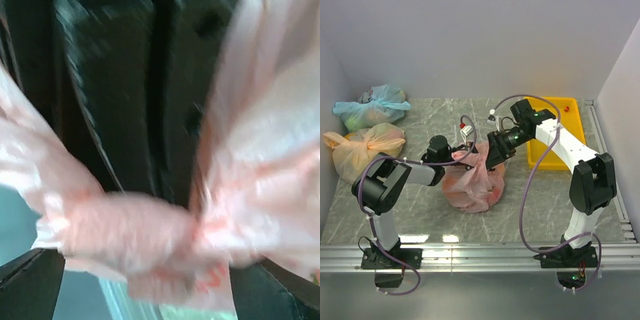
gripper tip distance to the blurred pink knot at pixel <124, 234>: 37 mm.
